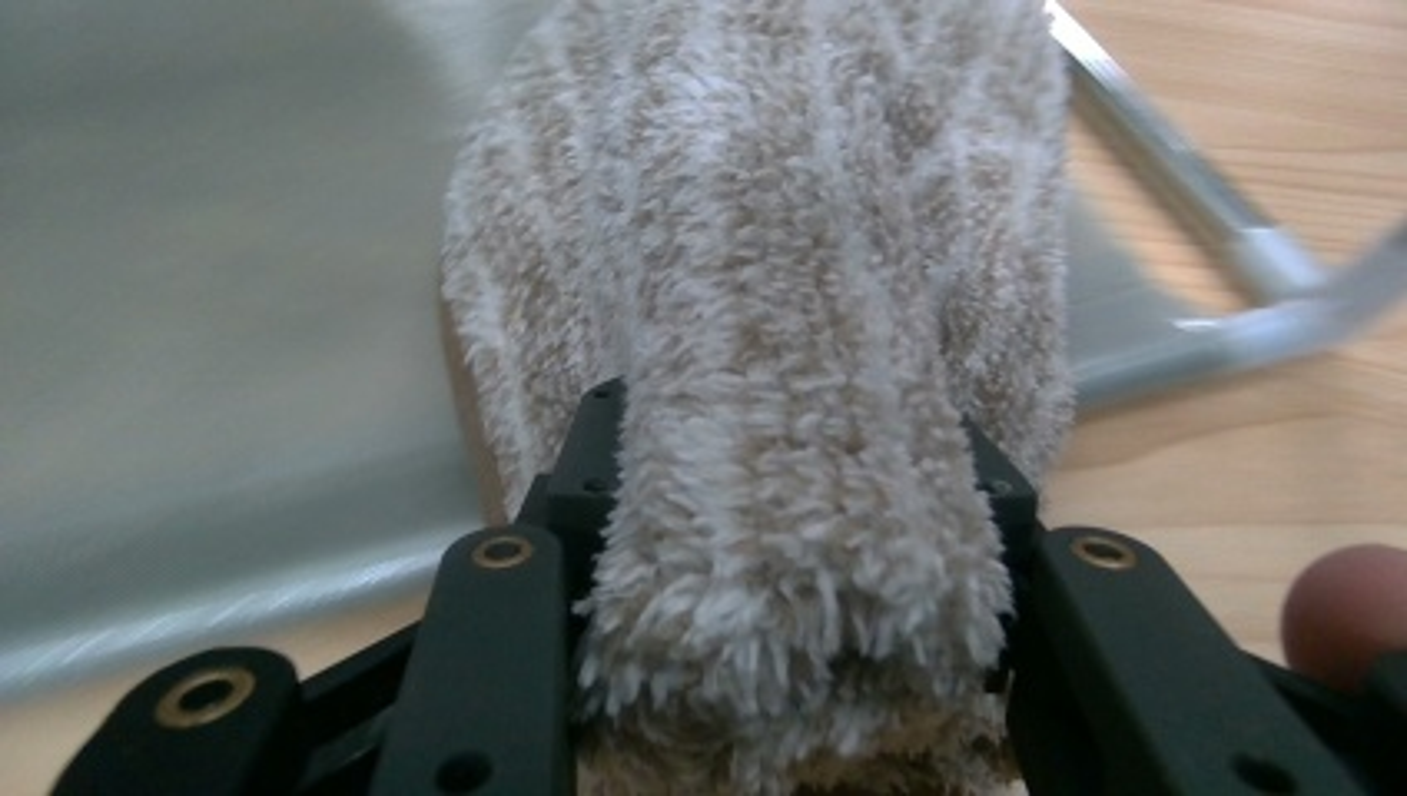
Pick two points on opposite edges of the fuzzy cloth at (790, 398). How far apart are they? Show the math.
Actual span ≈ 8.9 cm
Edges: (472, 398), (1070, 398)
Span in the image = 1070 - 472 = 598 px
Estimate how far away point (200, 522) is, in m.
0.12
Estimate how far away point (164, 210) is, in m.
0.17
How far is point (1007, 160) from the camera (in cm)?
11.6
